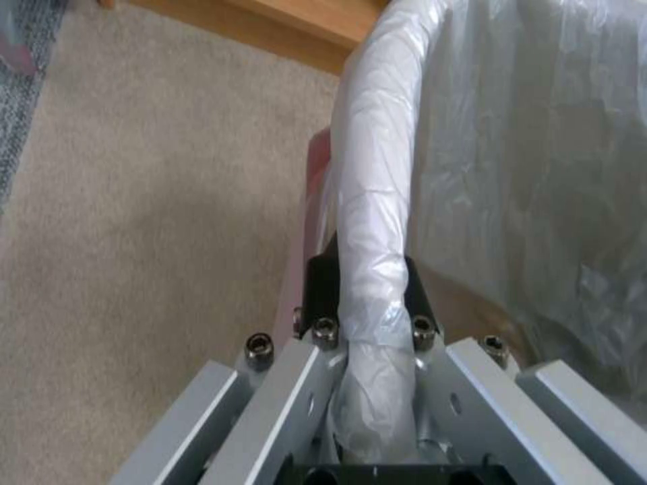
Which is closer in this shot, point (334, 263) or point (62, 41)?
point (334, 263)

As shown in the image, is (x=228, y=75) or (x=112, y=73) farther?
(x=228, y=75)

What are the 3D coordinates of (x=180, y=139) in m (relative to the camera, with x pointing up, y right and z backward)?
(0.087, -0.161, -0.367)

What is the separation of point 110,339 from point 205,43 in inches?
10.88

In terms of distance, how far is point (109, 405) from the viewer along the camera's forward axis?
11.34 inches

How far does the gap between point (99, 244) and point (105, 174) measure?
5.6 centimetres

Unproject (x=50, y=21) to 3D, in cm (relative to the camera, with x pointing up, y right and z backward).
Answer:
(17.5, -29.0, -34.6)

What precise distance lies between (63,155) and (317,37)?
0.982 feet

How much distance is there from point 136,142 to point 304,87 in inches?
8.37

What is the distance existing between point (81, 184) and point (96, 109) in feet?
0.213

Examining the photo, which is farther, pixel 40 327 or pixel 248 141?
pixel 248 141

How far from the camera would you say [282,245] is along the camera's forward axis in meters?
0.381

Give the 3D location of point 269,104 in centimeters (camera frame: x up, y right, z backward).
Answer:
(13.2, -7.0, -41.8)

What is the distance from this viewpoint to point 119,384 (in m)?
0.294

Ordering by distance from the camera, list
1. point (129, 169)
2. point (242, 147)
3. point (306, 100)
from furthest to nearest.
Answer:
1. point (306, 100)
2. point (242, 147)
3. point (129, 169)

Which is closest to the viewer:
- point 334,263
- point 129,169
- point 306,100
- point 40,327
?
point 334,263

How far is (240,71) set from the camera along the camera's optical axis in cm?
41.3

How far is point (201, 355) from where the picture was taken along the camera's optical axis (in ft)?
1.061

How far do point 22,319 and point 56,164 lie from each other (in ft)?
0.376

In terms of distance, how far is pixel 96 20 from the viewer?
0.364 m

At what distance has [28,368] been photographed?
0.275 metres

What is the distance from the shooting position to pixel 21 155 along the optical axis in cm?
31.5

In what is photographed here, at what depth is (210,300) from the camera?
13.34 inches
